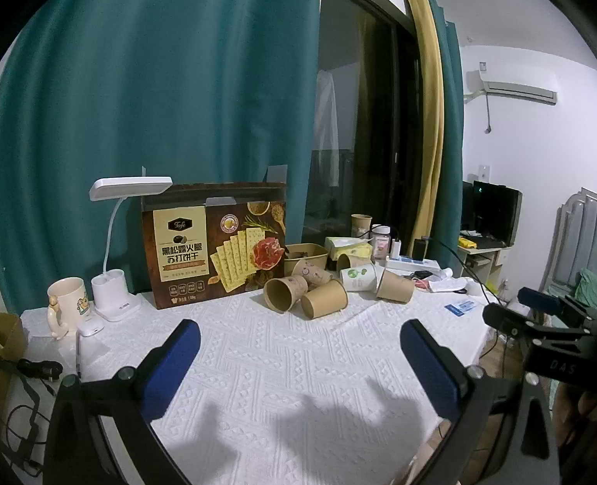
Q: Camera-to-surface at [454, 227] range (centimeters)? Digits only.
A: 104.8
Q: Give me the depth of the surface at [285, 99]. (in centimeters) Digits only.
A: 54.9
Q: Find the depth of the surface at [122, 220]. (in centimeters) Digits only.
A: 44.7
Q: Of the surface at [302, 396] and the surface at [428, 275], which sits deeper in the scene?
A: surface at [428, 275]
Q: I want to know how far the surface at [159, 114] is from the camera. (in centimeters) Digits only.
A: 41.5
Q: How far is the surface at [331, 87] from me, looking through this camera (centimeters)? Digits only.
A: 138.7
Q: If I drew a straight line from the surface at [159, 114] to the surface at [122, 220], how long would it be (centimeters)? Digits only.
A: 25.9
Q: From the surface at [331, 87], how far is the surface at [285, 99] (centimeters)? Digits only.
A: 111.7
